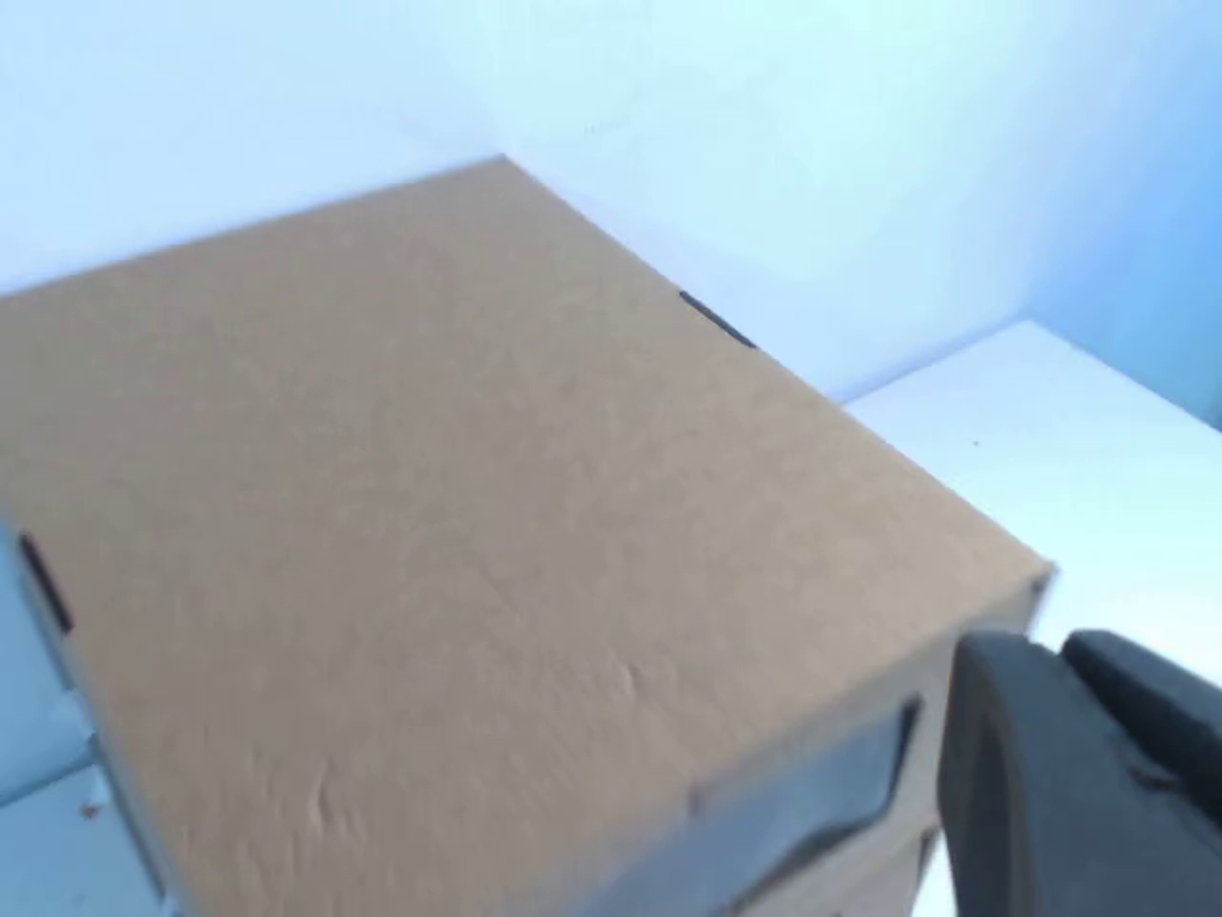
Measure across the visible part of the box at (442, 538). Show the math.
Physical span ≈ 32.8 cm
Edges: (39, 541), (1005, 534)
Apparent span = √((1005 - 39)² + (541 - 534)²) = 966 px
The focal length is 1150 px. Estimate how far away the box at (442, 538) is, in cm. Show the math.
Distance = focal length · physical span / apparent span = 1150 · 32.8 / 966 = 39.0 cm
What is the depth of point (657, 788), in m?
0.321
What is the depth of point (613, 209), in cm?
66.2
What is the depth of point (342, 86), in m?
0.534
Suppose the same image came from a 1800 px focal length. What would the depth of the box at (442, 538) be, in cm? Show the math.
Distance = focal length · physical span / apparent span = 1800 · 32.8 / 966 = 61.1 cm
